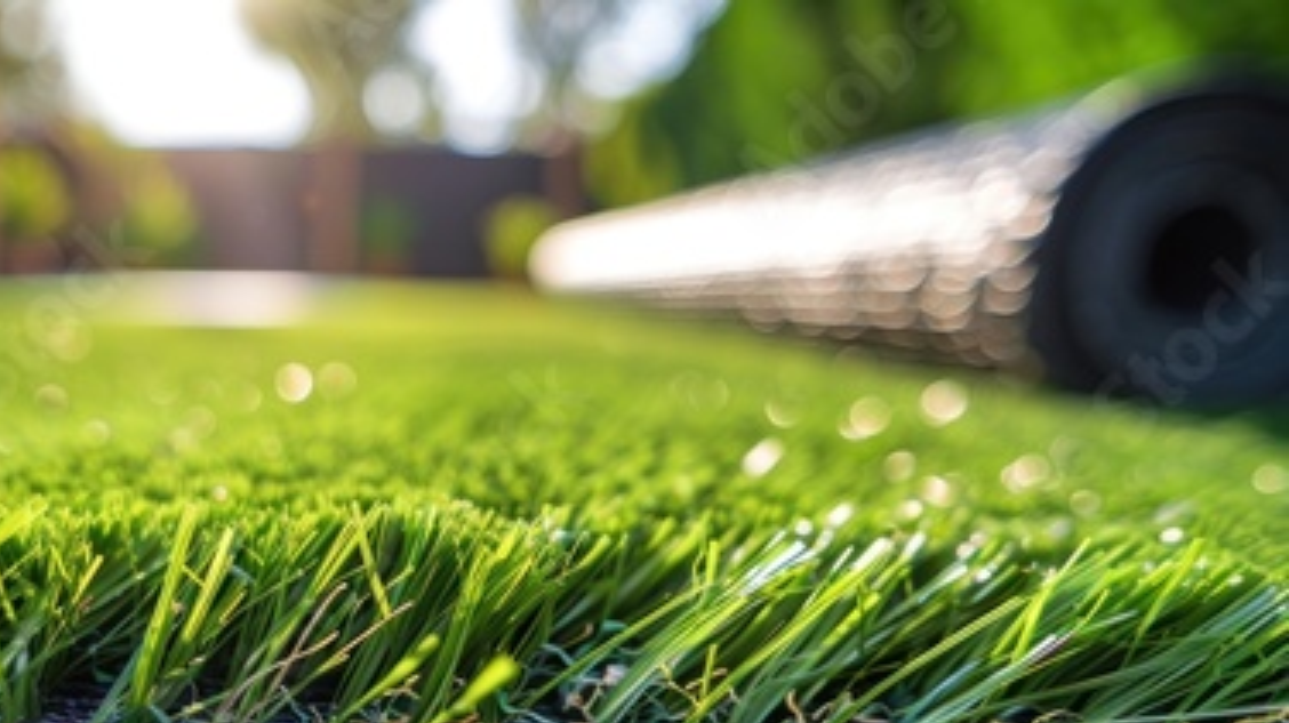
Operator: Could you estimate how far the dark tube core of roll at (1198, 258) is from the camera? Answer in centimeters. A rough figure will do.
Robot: 144 cm
